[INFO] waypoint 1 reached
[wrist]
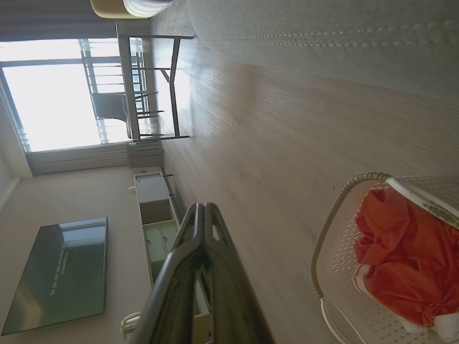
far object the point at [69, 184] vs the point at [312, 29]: The point at [69, 184]
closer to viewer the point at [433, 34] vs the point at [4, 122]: The point at [433, 34]
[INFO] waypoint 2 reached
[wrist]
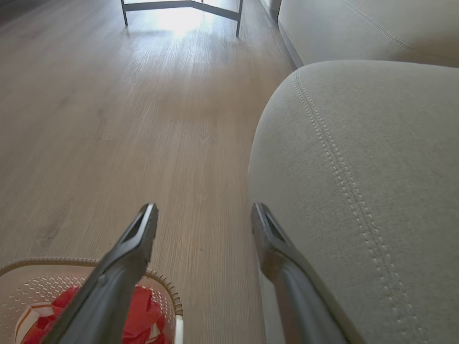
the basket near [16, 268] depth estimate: 1 foot
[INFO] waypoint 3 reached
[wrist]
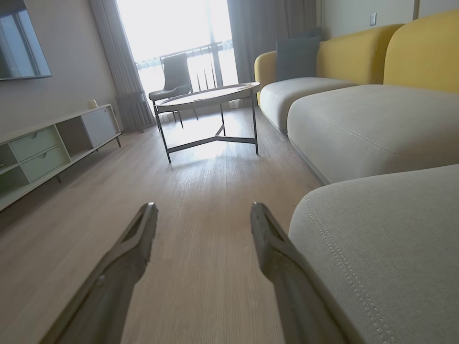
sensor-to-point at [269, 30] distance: 11 feet
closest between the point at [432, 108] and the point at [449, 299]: The point at [449, 299]
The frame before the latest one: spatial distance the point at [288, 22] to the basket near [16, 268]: 4 feet
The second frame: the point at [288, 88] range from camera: 1 foot
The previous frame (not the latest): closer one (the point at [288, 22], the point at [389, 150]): The point at [389, 150]
